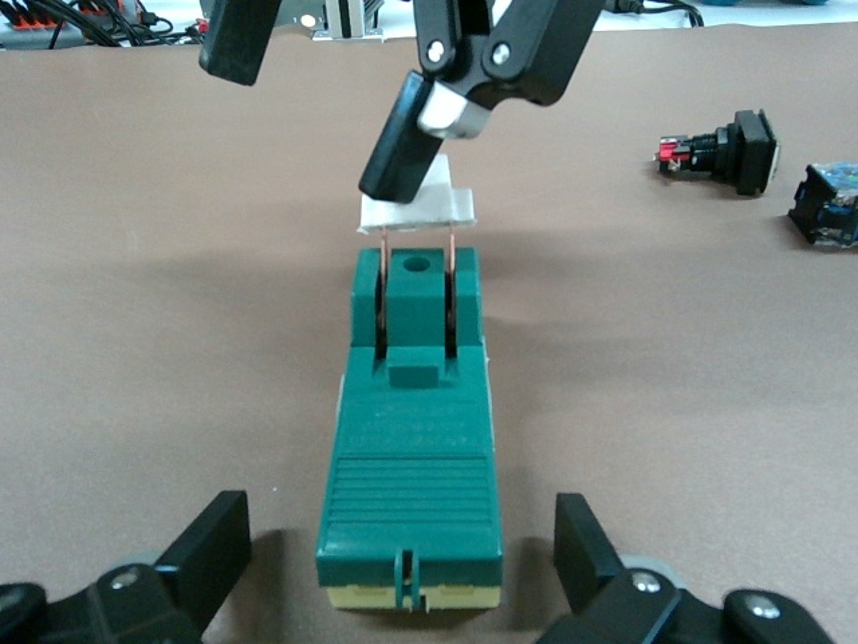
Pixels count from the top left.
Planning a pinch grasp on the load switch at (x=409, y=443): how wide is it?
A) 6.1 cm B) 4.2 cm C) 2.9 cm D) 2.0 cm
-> B) 4.2 cm
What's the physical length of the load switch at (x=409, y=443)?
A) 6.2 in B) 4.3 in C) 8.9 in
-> B) 4.3 in
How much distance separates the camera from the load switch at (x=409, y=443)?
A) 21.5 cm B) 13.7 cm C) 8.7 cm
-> B) 13.7 cm
